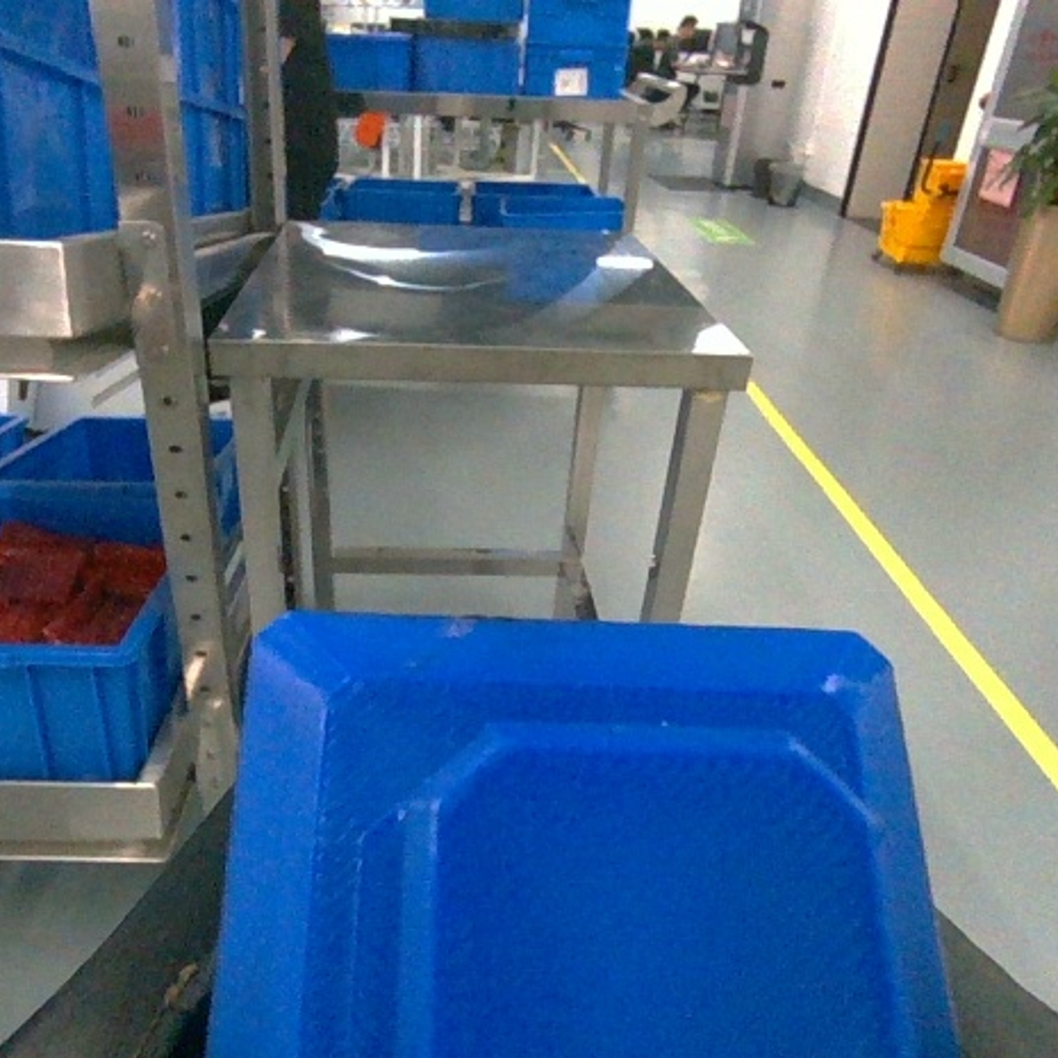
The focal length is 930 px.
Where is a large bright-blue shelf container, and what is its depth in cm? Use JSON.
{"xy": [544, 854], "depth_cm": 6.3}
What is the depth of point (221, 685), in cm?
106.2
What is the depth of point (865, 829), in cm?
6.3
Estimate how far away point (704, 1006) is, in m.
0.06
